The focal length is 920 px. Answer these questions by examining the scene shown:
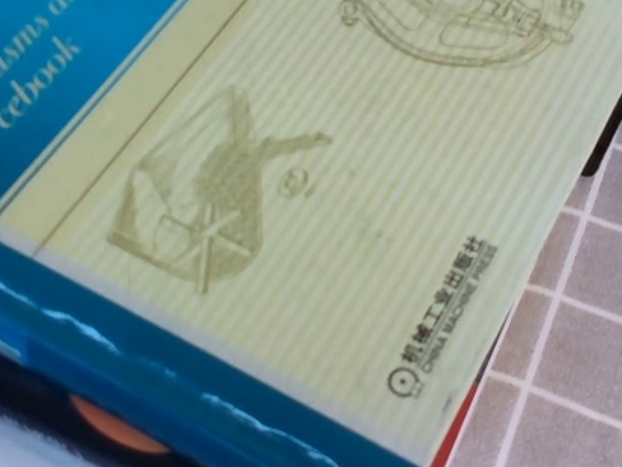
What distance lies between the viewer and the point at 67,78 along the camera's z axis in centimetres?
22.5

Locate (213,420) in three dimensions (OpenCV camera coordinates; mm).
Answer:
(-19, 37, 181)

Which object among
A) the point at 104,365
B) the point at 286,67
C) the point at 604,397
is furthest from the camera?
the point at 604,397

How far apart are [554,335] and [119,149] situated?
0.569 feet

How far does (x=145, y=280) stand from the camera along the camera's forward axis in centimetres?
19.6

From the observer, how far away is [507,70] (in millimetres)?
229

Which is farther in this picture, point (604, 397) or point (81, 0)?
point (604, 397)

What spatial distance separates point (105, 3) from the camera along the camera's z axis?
9.37 inches

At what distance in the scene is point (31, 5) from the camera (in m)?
0.24

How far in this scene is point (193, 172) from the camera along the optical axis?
0.21 m

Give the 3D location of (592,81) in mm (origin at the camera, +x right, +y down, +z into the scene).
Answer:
(69, -37, 227)

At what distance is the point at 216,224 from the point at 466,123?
64mm

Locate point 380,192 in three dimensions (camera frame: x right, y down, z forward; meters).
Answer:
(0.016, -0.009, 0.209)

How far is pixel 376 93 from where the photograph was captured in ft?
0.73

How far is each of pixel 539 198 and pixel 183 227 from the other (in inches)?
3.16

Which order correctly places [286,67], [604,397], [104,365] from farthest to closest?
1. [604,397]
2. [286,67]
3. [104,365]

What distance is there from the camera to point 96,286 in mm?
195

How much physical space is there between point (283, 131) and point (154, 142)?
0.03 meters

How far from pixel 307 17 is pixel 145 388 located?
0.10m

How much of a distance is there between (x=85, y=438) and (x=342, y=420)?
0.195 ft

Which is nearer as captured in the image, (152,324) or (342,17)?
(152,324)

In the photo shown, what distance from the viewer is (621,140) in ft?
1.20

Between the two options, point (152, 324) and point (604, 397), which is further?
point (604, 397)
